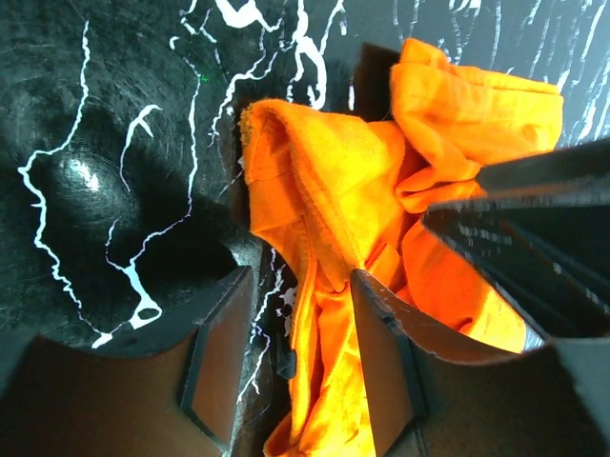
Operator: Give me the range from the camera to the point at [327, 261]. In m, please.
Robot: About 0.148 meters from the camera.
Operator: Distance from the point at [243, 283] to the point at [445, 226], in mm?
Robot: Around 90 millimeters, point to point.
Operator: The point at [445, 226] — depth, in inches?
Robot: Its depth is about 6.3 inches.
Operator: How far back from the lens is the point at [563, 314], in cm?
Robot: The camera is 13.5 centimeters from the point at [563, 314].
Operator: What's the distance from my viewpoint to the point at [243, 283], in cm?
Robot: Depth: 13.0 centimeters.
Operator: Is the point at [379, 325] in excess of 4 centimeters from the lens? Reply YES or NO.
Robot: YES.
